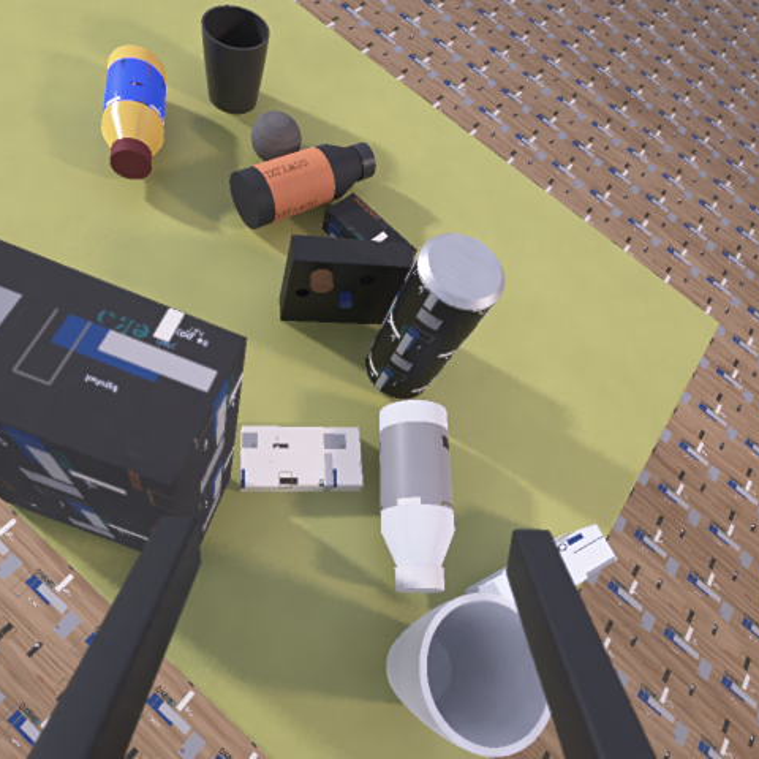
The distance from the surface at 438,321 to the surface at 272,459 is 14.0 cm.
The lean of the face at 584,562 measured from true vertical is 90°.
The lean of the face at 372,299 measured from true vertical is 0°.
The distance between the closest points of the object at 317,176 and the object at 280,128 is 0.6 cm.
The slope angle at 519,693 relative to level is 85°.
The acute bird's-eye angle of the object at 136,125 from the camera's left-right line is 83°.
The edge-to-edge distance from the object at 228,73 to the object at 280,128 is 3.2 cm.
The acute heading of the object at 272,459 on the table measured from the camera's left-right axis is 5°.
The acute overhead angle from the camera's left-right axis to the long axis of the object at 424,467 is 89°.
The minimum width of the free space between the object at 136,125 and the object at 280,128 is 6.9 cm.
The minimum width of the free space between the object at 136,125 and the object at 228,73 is 3.3 cm.
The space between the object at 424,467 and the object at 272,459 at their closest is 1.1 cm.
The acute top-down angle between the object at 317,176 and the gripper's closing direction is 37°.
